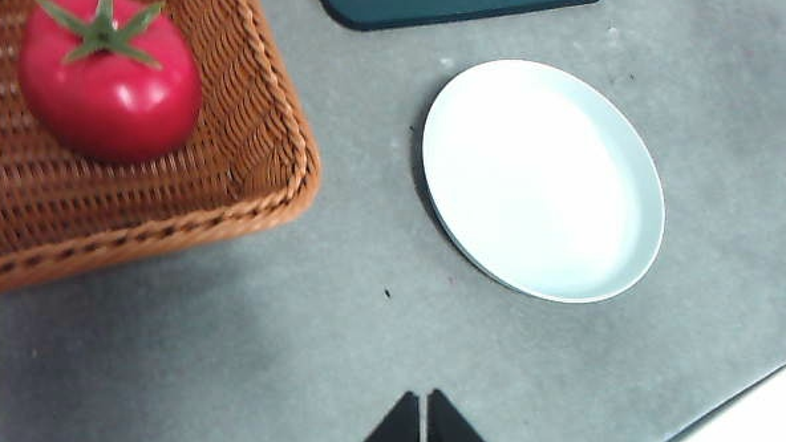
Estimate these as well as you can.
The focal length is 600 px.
<question>To increase the distance from the glossy red tomato near (117, 109), which vertical direction in the image should the gripper take?</question>
<answer>down</answer>
<question>Judging by the image, which way, down or up, should the glossy red tomato near (117, 109) go to reach the wicker basket near (71, 215)?</question>
<answer>down</answer>
<question>The plate near (545, 189) doesn't move. Which direction in the frame, up or down, does the glossy red tomato near (117, 109) have to travel to reach it?</question>
<answer>down</answer>
<question>From the camera's view, is the plate near (545, 189) to the right of my hand? (Y/N)</question>
<answer>Y</answer>
